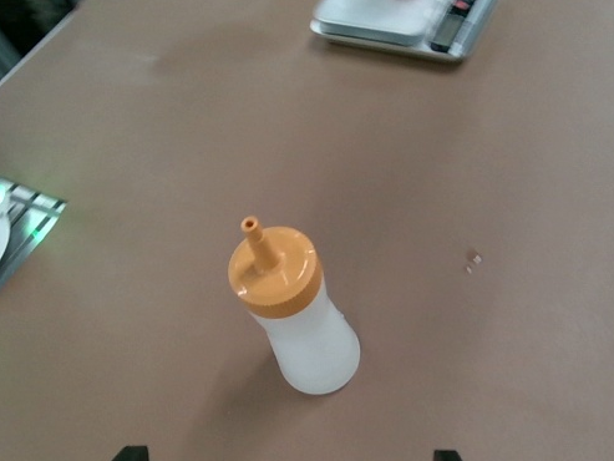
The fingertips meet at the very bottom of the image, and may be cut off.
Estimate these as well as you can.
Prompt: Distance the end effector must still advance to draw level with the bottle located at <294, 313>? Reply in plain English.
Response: In the pointing direction, the distance still to close between the jaws and the bottle located at <294, 313> is 5 in.

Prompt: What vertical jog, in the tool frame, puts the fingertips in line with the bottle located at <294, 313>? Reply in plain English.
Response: In the gripper's own frame, the vertical correction needed to align with the bottle located at <294, 313> is 1 in up.

